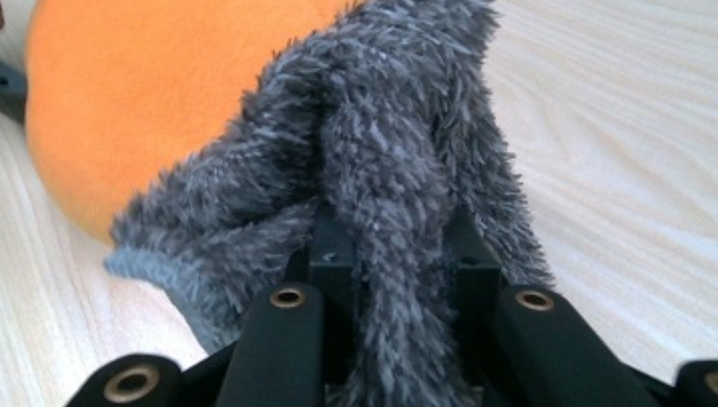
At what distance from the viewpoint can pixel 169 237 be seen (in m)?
0.095

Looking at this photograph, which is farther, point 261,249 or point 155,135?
point 155,135

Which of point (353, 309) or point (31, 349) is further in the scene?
point (31, 349)

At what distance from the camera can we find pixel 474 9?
9.3 cm

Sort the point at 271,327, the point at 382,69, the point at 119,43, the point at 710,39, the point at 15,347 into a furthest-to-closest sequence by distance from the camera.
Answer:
1. the point at 710,39
2. the point at 15,347
3. the point at 119,43
4. the point at 382,69
5. the point at 271,327

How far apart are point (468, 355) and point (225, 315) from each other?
1.98 inches

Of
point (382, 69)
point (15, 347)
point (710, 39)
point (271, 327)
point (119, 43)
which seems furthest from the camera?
point (710, 39)

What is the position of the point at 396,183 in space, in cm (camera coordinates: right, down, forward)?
(0.7, -0.4, 8.2)

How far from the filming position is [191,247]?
0.094 metres

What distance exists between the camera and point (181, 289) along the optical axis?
93 mm

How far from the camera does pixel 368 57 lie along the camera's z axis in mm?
85

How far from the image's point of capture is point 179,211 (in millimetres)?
95

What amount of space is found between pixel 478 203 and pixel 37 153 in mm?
139

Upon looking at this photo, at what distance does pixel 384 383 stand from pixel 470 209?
0.042m

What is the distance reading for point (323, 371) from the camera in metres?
0.056

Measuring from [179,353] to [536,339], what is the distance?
0.124 meters

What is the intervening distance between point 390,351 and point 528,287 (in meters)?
0.026

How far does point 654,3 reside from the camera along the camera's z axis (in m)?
0.231

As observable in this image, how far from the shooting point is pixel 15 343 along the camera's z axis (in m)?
0.153

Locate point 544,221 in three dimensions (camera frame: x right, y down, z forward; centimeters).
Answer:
(6.8, 0.7, 16.3)

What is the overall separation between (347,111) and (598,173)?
0.425 ft

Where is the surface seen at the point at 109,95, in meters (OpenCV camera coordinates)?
(-0.078, -0.034, 0.132)

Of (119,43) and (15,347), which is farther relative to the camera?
(15,347)
